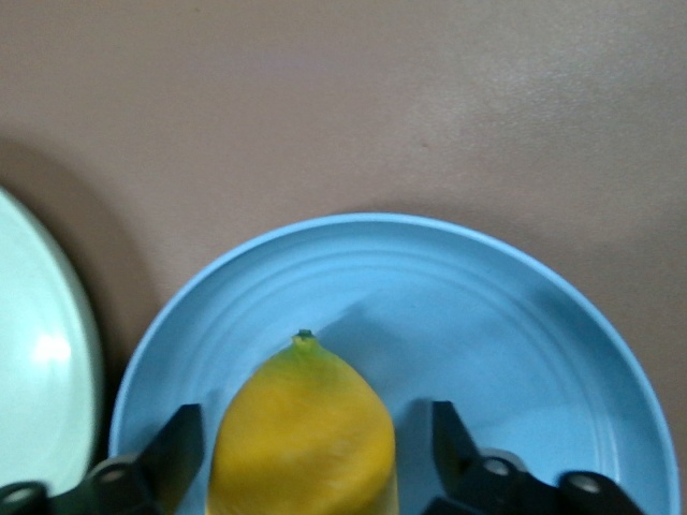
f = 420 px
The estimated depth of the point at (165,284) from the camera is 6.7 in.
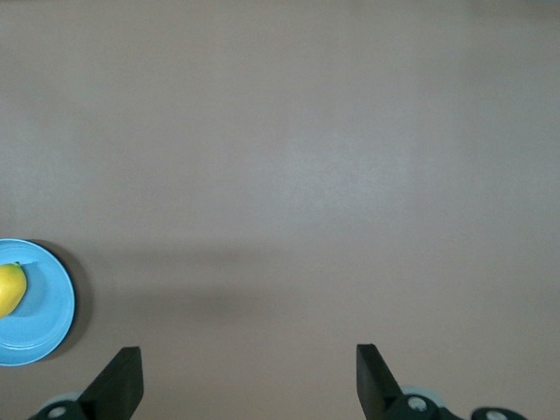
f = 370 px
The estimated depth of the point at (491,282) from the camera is 22.9 in.
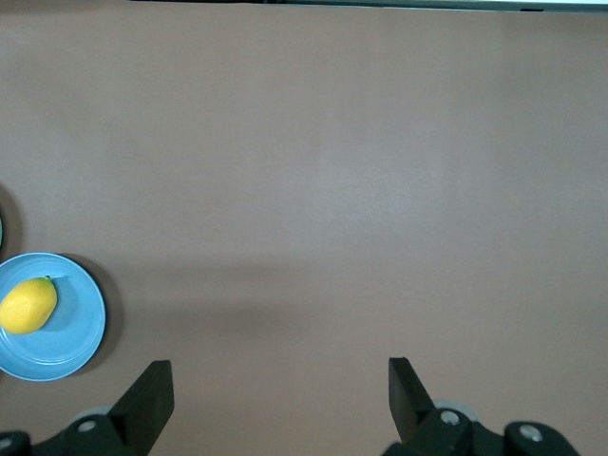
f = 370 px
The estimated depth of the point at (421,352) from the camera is 22.7 in.
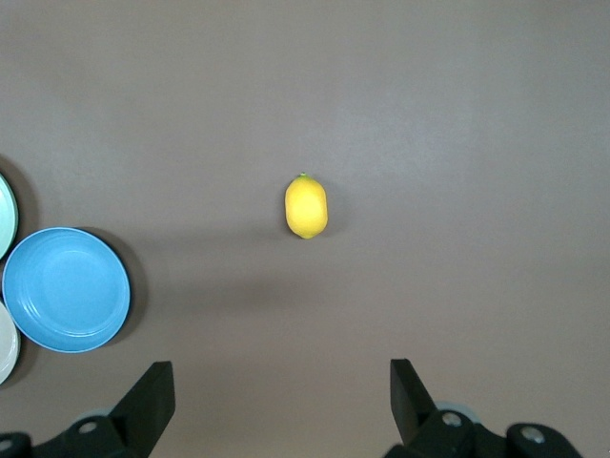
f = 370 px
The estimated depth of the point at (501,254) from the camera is 21.6 in.
